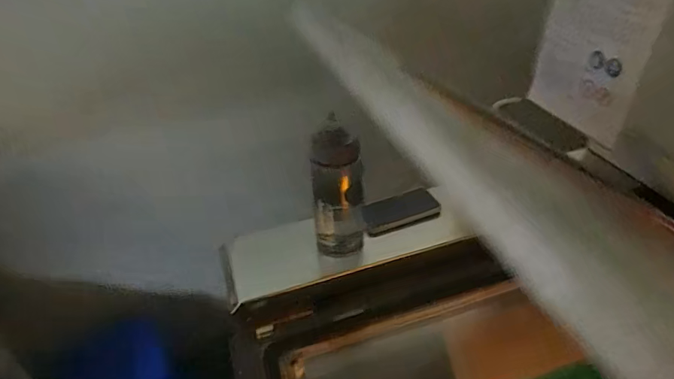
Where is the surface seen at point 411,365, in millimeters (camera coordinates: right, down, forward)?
(212, 504, 1278)

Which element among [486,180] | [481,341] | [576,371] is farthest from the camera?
[481,341]

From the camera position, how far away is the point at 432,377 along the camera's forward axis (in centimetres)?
123.8

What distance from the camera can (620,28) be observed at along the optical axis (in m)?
0.69

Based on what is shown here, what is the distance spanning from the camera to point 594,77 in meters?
0.74

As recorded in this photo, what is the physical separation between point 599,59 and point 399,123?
34.0 cm

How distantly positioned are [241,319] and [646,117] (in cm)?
74.0

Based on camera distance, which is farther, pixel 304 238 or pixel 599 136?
pixel 304 238

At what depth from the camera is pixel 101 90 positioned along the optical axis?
0.77 m

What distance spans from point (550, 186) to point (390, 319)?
1.397 ft

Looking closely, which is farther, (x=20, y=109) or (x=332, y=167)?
(x=20, y=109)

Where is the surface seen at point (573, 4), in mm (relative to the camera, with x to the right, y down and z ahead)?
(400, -312, 756)

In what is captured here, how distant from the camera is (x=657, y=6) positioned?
0.63 meters

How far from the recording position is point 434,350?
1248 mm

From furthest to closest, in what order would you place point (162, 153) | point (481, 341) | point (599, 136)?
point (481, 341) → point (162, 153) → point (599, 136)

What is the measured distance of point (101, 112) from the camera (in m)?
0.81

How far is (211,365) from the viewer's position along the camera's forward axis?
0.71 metres

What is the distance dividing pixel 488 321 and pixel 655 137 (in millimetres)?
861

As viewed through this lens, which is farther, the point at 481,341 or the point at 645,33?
the point at 481,341

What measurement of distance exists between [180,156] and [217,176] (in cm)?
7.7

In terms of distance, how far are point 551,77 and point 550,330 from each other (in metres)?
0.90

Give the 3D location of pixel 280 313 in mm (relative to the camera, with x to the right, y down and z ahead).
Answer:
(-100, 221, 798)

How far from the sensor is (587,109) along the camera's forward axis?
757mm
